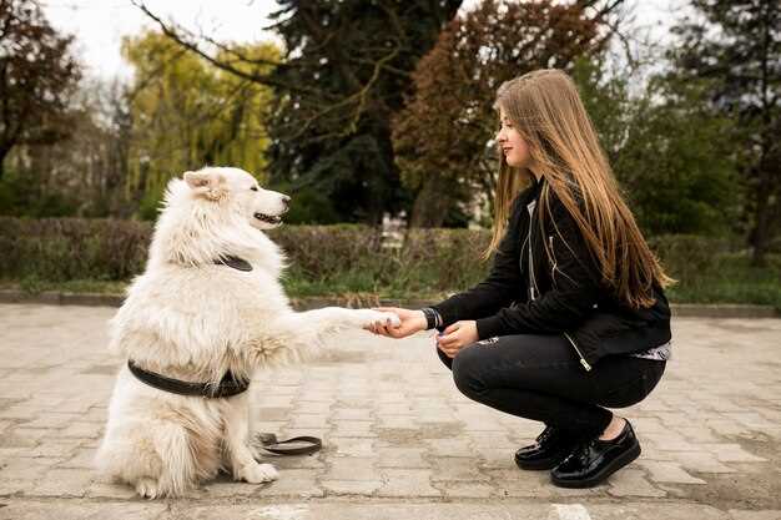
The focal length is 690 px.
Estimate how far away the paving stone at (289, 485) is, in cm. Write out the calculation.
Edge pixels: (256, 486), (321, 488)
Actual size ≈ 30.7 cm
Apparent size = √((321 - 256)² + (488 - 486)²) = 65 px
Depth = focal length · actual size / apparent size = 690 · 30.7 / 65 = 325.9 cm
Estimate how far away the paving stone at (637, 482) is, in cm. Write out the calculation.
Edge pixels: (607, 491), (666, 492)
Actual size ≈ 28.4 cm
Apparent size = √((666 - 607)² + (492 - 491)²) = 59 px
Depth = focal length · actual size / apparent size = 690 · 28.4 / 59 = 332.1 cm
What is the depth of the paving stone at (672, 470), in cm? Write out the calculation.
Edge pixels: (639, 464), (706, 482)
Actual size ≈ 35.5 cm
Apparent size = √((706 - 639)² + (482 - 464)²) = 69 px
Depth = focal length · actual size / apparent size = 690 · 35.5 / 69 = 355.0 cm
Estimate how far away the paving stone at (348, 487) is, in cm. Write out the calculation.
Edge pixels: (322, 485), (380, 487)
Actual size ≈ 27.5 cm
Apparent size = √((380 - 322)² + (487 - 485)²) = 58 px
Depth = focal length · actual size / apparent size = 690 · 27.5 / 58 = 327.2 cm
